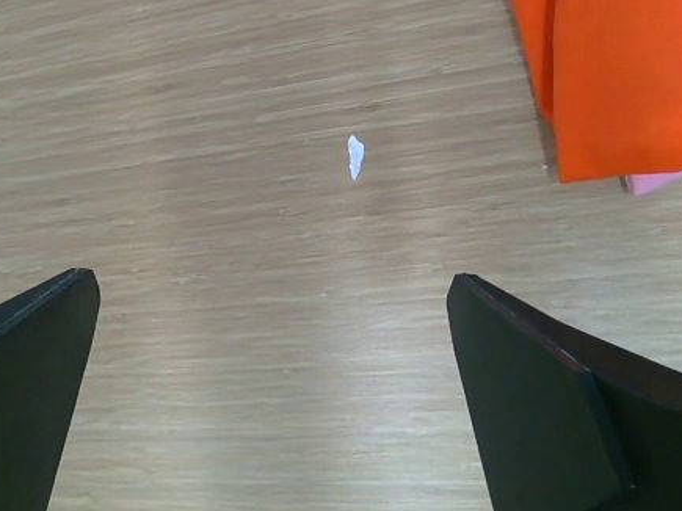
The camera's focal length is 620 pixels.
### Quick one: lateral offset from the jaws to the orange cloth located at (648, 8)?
It comes to 7 in to the right.

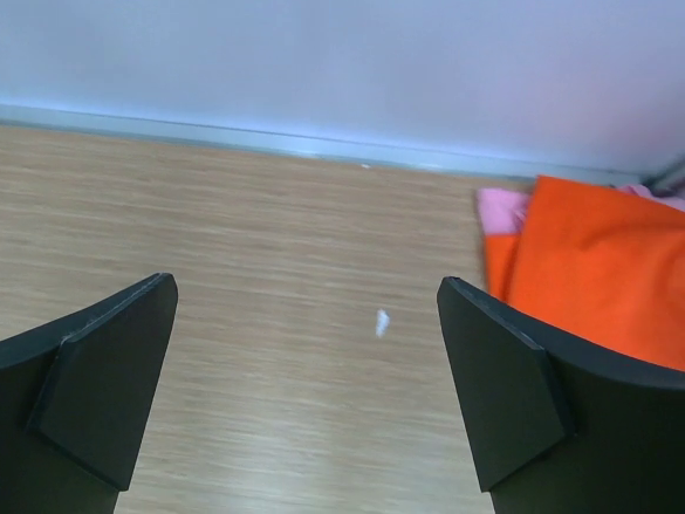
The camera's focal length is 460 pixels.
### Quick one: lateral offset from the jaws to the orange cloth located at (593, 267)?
It comes to 11 in to the right.

